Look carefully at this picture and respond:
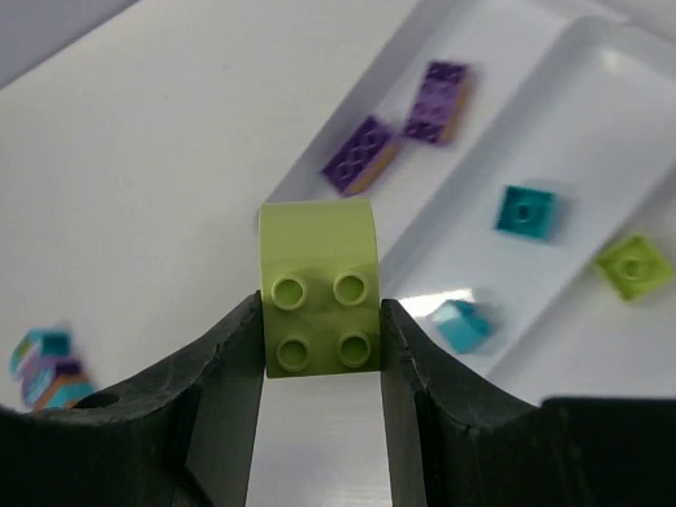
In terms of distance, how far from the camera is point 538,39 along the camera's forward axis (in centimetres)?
35.8

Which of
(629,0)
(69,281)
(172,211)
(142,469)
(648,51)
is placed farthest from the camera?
(69,281)

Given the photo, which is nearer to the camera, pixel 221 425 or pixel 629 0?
pixel 221 425

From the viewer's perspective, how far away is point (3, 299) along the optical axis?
2.134 feet

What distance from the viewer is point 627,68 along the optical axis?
326 millimetres

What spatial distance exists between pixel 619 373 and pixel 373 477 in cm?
18.2

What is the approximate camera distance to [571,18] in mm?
339

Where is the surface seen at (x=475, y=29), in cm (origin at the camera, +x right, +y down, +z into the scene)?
(10.4, -17.1, 38.4)

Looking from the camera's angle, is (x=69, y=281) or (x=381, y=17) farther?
(x=69, y=281)

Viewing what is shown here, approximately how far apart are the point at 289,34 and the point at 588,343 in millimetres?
371

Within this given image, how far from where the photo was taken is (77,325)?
0.567 metres

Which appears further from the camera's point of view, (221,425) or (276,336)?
(276,336)

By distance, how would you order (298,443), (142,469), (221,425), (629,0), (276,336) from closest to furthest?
(142,469)
(221,425)
(276,336)
(629,0)
(298,443)

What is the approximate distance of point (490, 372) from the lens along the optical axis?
1.101 feet

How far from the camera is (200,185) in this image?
1.654ft

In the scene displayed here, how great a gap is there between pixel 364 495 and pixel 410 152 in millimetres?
258

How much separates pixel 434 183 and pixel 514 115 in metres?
0.073

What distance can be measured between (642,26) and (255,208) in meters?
0.325

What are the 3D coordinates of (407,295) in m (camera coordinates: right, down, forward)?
(0.051, 0.031, 0.377)

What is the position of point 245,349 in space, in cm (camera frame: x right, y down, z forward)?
(-2.1, 2.1, 11.5)

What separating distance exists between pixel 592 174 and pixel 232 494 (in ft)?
1.010

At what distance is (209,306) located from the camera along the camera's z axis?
1.550 ft

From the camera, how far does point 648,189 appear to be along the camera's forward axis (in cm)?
30.8
